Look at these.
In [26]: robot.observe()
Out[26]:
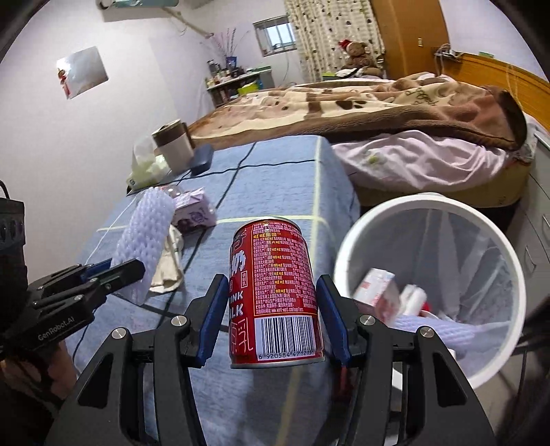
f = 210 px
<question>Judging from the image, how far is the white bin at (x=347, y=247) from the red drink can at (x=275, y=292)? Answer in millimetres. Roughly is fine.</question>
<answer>137</answer>
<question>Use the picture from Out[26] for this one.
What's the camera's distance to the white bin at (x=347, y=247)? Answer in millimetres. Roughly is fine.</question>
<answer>210</answer>
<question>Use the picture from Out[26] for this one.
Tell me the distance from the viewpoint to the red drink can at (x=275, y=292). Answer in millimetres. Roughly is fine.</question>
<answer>98</answer>
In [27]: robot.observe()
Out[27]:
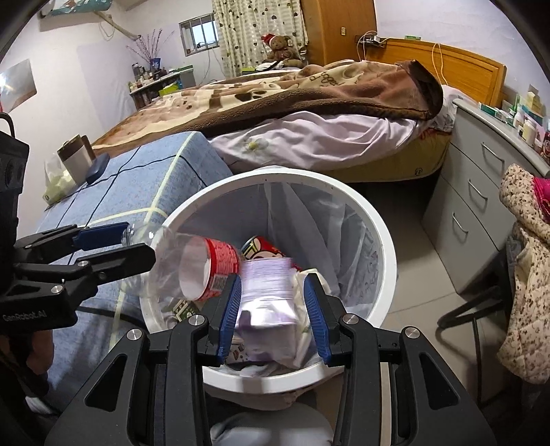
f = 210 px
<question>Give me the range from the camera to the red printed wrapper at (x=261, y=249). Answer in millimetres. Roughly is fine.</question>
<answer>263</answer>
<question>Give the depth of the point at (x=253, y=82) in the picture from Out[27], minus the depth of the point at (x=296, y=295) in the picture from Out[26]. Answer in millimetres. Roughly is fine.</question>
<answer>1008</answer>
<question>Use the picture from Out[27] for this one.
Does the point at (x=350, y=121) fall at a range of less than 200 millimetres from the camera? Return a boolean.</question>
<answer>False</answer>
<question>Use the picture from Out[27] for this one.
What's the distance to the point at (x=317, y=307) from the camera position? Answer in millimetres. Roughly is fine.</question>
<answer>89</answer>
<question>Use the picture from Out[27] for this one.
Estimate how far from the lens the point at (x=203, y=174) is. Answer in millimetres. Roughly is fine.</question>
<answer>424</answer>
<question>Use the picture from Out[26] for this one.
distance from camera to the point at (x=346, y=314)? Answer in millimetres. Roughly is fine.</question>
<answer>81</answer>
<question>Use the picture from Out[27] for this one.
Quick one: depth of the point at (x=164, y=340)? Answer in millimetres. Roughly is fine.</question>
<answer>69</answer>
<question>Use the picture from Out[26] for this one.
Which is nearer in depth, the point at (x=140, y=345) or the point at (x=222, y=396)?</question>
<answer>point at (x=140, y=345)</answer>
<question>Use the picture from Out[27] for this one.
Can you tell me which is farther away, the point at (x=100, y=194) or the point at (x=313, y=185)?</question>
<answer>point at (x=100, y=194)</answer>
